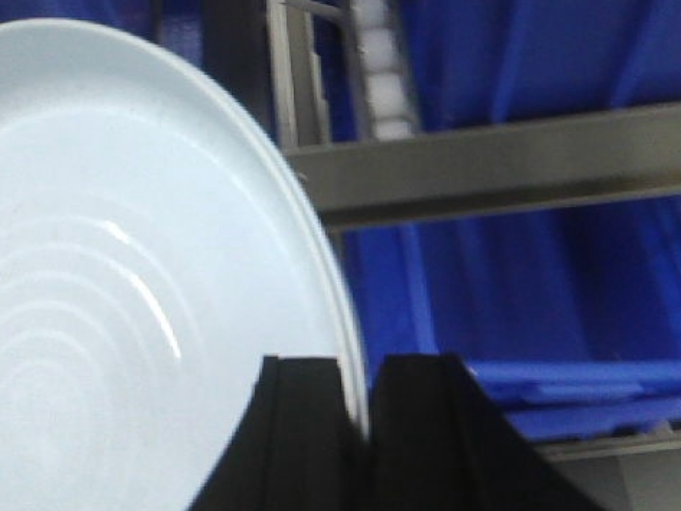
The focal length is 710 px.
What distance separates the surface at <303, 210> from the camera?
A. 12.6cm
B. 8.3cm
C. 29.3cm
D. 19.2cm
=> A. 12.6cm
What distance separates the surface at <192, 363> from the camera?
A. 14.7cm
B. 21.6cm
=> A. 14.7cm
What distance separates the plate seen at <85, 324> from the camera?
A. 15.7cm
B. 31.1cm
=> A. 15.7cm
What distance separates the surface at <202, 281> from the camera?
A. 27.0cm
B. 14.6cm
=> B. 14.6cm
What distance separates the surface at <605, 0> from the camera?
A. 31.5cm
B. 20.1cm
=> A. 31.5cm
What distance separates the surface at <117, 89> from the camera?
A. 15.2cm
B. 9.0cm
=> A. 15.2cm
